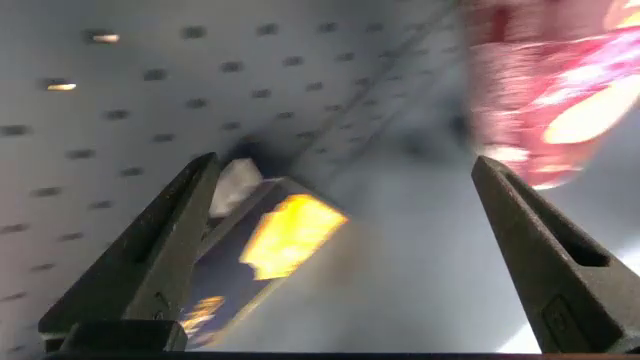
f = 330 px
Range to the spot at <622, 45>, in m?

roughly 0.117 metres

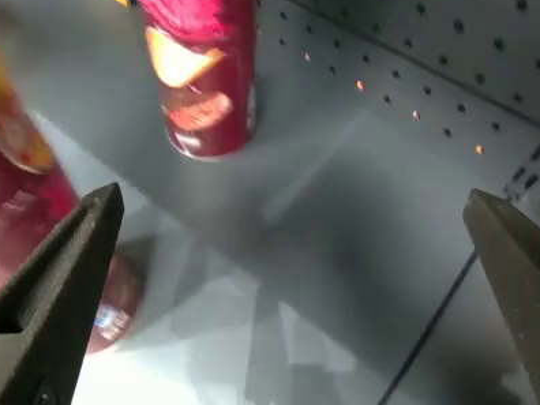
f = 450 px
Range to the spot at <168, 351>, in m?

roughly 0.263 metres

